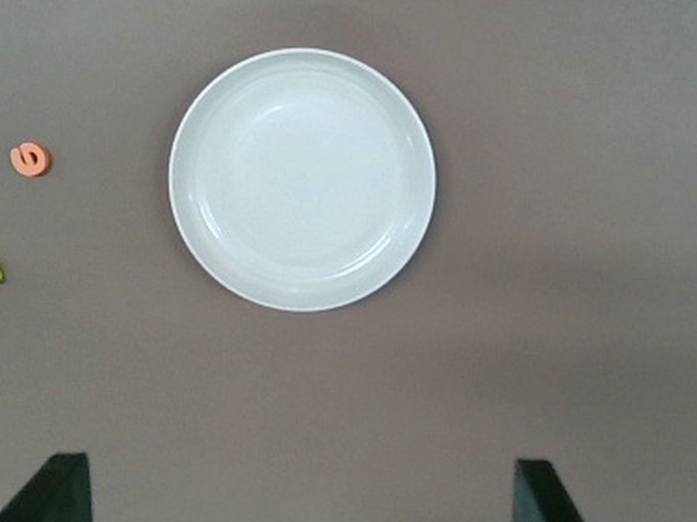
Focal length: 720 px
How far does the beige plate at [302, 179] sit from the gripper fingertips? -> approx. 40.3 centimetres
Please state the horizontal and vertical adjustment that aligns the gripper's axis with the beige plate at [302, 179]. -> left 2.7 centimetres and up 4.0 centimetres
